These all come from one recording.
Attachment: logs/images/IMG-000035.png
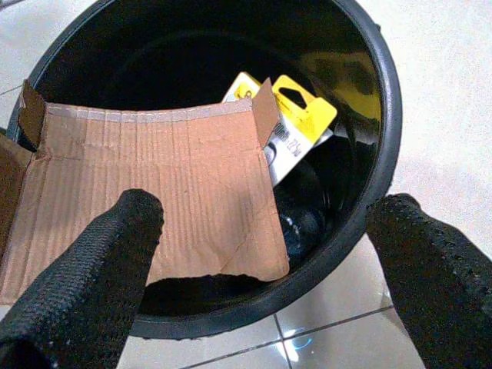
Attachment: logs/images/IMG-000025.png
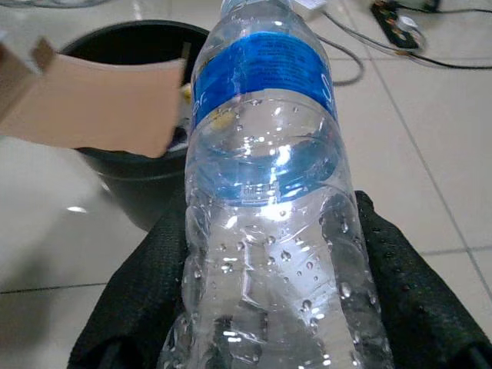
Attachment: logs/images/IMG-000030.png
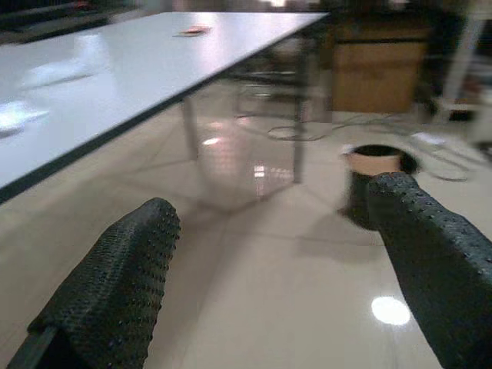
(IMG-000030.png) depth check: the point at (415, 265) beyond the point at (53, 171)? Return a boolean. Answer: False
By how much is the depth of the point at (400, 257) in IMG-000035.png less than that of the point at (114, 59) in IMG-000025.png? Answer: 0.370 meters.
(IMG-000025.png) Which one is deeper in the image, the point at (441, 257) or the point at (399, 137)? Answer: The point at (399, 137).
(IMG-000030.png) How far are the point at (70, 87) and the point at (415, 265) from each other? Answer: 0.615 meters.
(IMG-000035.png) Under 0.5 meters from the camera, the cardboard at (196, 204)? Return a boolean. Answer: True
